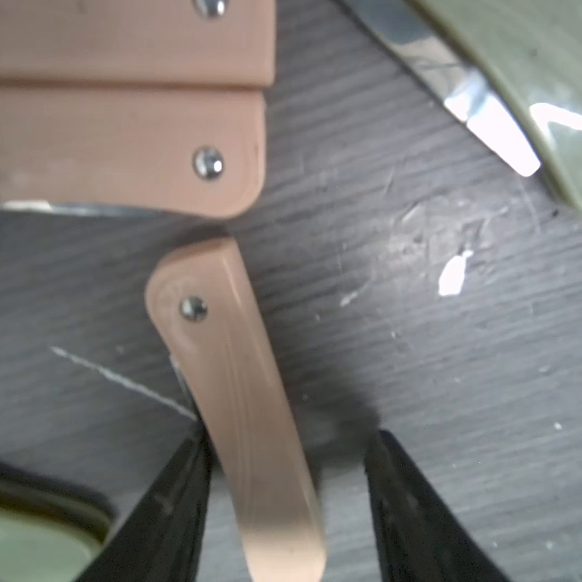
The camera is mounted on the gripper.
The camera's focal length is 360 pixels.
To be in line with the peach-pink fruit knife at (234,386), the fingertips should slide 0.4 in to the left.
